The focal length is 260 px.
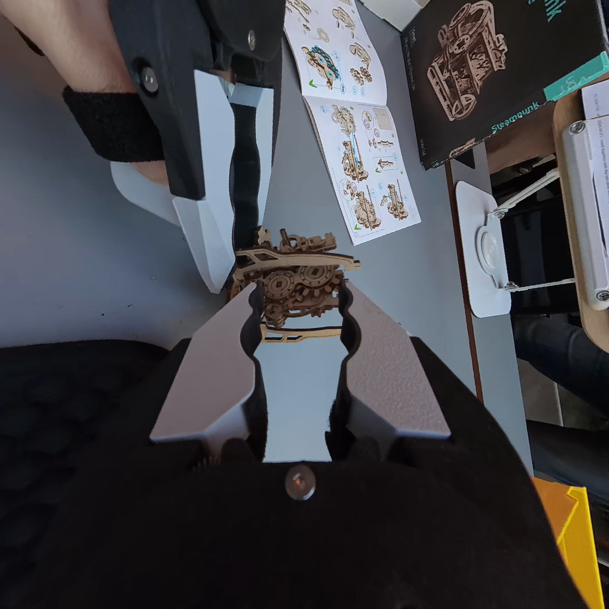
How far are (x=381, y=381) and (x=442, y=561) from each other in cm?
3.9

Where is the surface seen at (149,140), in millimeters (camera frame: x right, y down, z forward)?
(-58, -61, 96)

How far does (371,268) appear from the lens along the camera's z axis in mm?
280

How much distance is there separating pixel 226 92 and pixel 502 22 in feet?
1.132

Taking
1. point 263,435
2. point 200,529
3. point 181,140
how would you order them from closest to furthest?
point 200,529
point 181,140
point 263,435

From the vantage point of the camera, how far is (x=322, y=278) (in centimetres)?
14.2

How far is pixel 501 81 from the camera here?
0.276 m

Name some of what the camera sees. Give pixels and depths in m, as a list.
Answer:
- yellow bin [576, 543]: 0.293 m
- open instruction booklet [356, 132]: 0.284 m
- model [296, 283]: 0.143 m
- dark kit box [494, 66]: 0.280 m
- matching panel [296, 260]: 0.139 m

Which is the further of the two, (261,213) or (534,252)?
(534,252)

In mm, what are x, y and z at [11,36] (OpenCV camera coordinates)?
(-157, -144, 137)

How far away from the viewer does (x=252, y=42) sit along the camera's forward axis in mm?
101

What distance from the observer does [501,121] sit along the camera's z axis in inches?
11.12

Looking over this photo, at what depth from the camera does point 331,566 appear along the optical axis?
40mm

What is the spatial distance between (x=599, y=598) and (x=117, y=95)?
58.7cm

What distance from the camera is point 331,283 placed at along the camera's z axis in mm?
144

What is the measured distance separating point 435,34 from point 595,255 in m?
0.330

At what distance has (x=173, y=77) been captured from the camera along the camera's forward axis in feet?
0.248

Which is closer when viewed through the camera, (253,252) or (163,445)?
(163,445)
